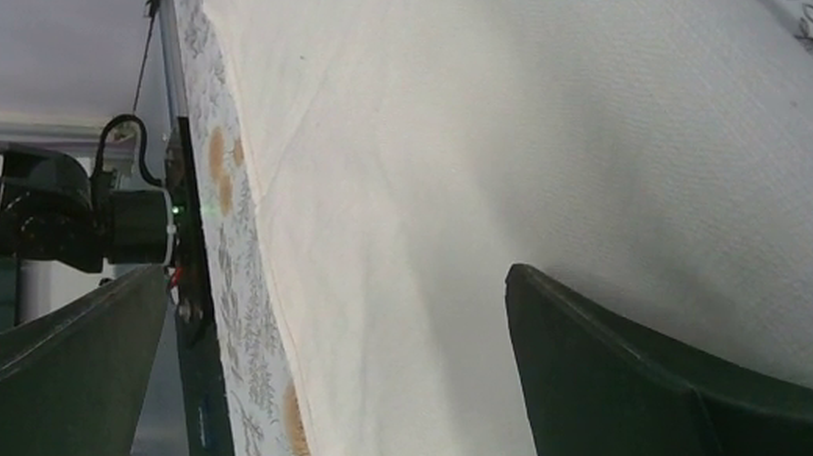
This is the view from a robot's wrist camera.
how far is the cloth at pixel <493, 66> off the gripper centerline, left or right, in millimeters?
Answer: Best guess: 45 millimeters right.
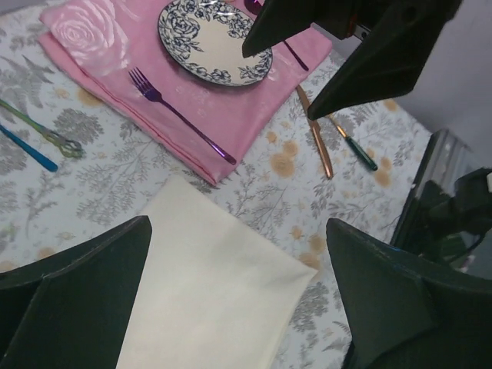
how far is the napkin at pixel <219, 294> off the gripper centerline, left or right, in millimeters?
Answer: Best guess: 26 millimeters left.
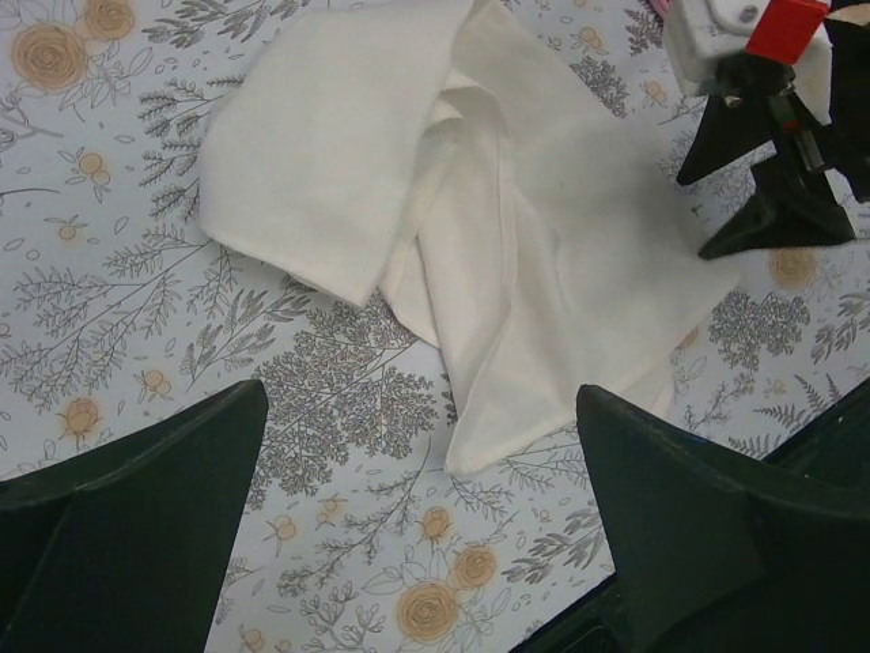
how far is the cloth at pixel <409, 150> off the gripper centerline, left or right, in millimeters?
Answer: Best guess: 8 millimeters left.
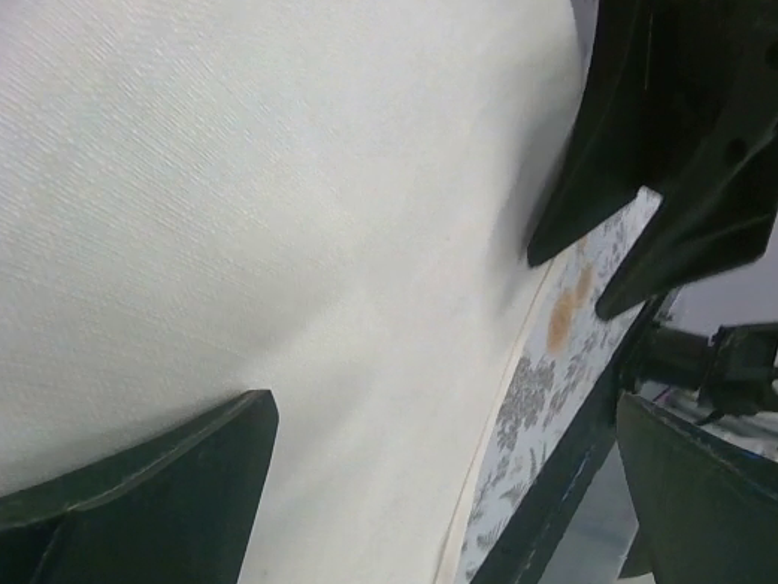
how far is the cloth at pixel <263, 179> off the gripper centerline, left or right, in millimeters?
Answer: Best guess: 43 millimeters left.
